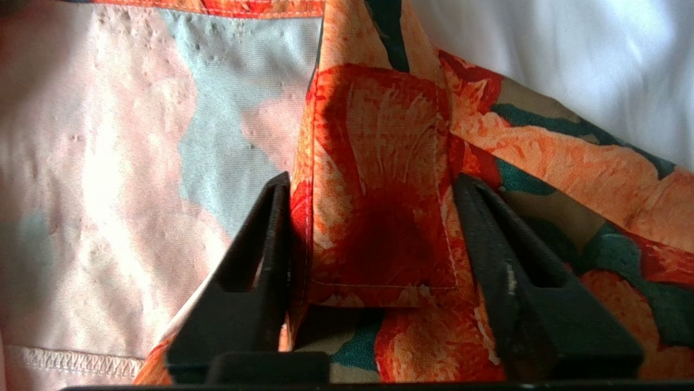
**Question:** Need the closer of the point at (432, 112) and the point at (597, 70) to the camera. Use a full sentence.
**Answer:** Between the point at (432, 112) and the point at (597, 70), the one closer to the camera is the point at (432, 112).

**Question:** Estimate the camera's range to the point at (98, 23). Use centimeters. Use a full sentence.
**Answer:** The camera is separated from the point at (98, 23) by 15.4 cm.

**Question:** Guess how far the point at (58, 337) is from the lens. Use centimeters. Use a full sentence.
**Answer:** The point at (58, 337) has a depth from the camera of 13.8 cm.

